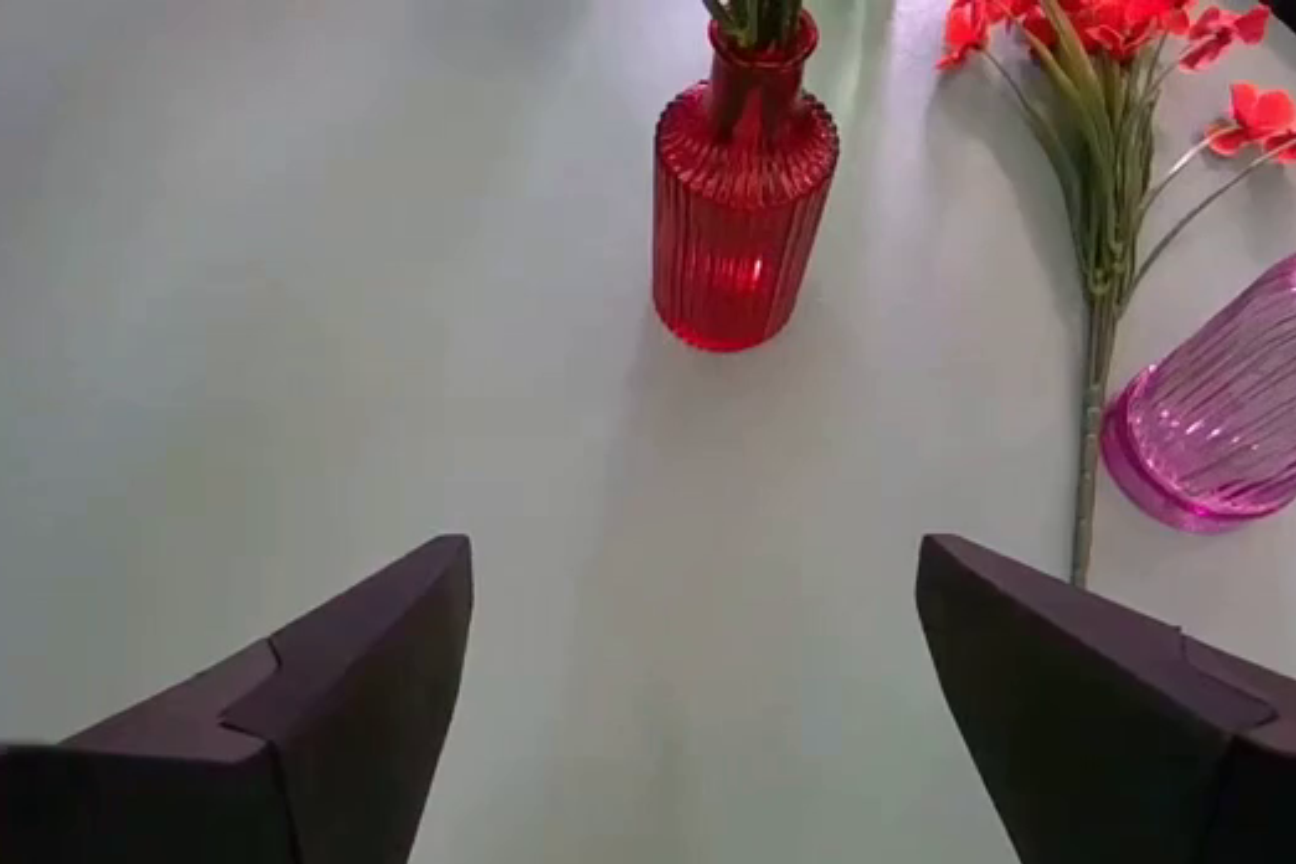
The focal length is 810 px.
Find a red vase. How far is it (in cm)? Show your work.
Pixel: (746, 135)
Edge pixels: (655, 179), (829, 184)
Size in the image = sqrt((829 - 655)^2 + (184 - 179)^2) = 174 px
Real size ≈ 5.5 cm
Depth = focal length * real size / size in the image = 810 * 5.5 / 174 = 25.6 cm
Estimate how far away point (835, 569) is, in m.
0.29
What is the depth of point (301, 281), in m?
0.34
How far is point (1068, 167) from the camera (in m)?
0.36
